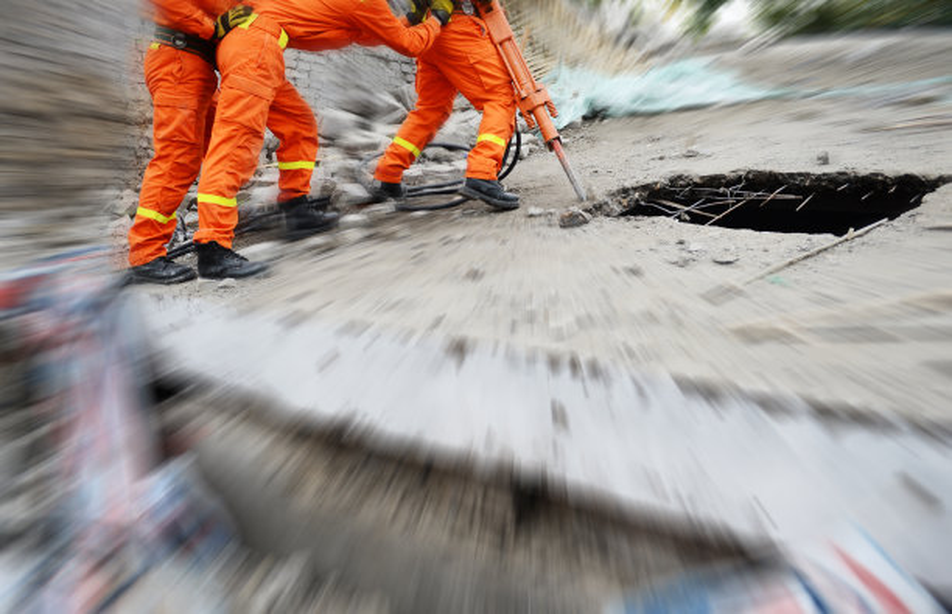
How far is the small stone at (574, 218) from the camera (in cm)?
181.2
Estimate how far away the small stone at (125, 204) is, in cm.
305.9
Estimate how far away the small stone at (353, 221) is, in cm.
239.4
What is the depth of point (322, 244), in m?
1.992
